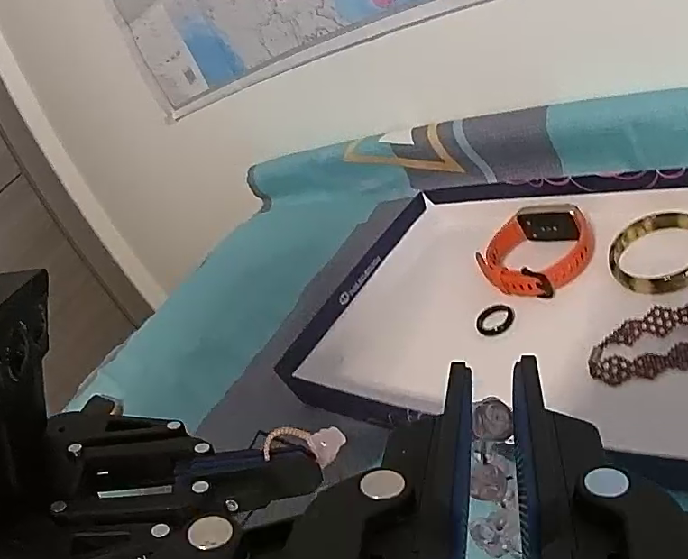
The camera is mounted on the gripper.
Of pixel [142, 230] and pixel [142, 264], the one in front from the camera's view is pixel [142, 230].
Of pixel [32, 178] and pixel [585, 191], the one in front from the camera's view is pixel [585, 191].
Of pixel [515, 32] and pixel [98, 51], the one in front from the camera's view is pixel [515, 32].
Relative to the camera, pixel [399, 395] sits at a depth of 12.2 inches.
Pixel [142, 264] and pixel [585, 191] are 56.3 inches apart.
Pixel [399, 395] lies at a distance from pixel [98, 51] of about 34.4 inches.
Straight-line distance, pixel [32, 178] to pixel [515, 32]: 54.4 inches.
